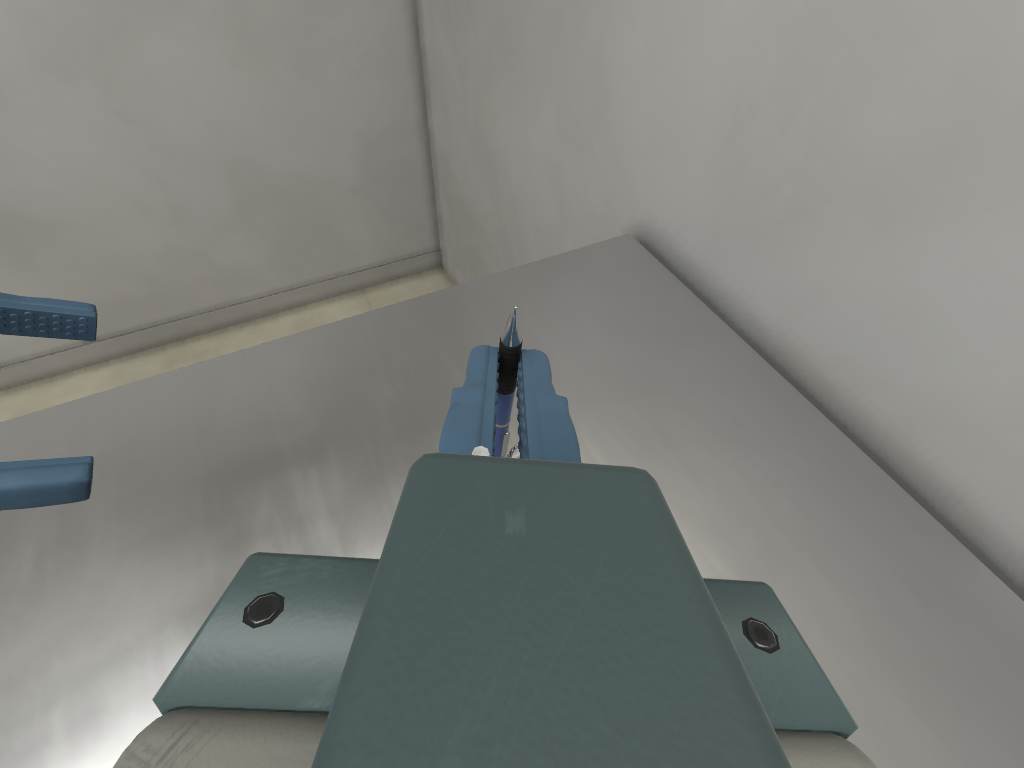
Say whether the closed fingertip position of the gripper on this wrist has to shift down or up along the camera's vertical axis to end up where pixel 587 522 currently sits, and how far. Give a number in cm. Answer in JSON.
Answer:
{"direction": "down", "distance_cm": 2.2}

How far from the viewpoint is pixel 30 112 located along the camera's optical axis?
84.5 centimetres

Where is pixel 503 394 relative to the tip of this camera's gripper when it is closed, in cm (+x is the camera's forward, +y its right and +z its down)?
(1.3, -0.2, 1.2)

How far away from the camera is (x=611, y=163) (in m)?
0.609

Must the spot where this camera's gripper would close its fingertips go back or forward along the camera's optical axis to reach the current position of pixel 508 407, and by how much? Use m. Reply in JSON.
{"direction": "forward", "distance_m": 0.024}

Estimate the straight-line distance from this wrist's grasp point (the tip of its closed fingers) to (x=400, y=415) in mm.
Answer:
265

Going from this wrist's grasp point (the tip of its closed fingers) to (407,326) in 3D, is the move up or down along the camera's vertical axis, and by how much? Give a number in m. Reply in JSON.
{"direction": "up", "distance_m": 0.060}

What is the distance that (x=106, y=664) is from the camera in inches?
11.04

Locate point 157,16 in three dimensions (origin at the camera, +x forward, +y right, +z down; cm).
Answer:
(82.9, -73.1, -75.8)

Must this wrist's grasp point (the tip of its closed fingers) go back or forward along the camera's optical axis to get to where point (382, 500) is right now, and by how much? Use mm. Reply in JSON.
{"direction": "forward", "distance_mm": 188}

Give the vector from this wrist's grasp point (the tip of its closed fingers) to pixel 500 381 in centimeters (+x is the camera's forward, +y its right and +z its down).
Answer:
(0.6, -0.3, 0.7)

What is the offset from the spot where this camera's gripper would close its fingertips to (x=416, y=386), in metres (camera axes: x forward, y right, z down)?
(0.259, -0.100, 0.010)

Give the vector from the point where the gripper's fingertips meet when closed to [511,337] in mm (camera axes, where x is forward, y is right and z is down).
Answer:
(-18, 1, -10)

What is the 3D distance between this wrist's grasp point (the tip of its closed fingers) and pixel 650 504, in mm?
126

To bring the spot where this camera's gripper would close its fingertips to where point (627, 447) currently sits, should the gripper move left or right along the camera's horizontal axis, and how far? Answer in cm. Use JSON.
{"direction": "right", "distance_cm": 11.7}

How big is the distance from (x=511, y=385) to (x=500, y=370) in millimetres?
11

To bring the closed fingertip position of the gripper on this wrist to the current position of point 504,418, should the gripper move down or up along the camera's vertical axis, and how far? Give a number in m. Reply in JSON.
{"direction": "down", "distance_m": 0.025}

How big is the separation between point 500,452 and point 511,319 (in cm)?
11.3

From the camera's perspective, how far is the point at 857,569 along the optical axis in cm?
34.9
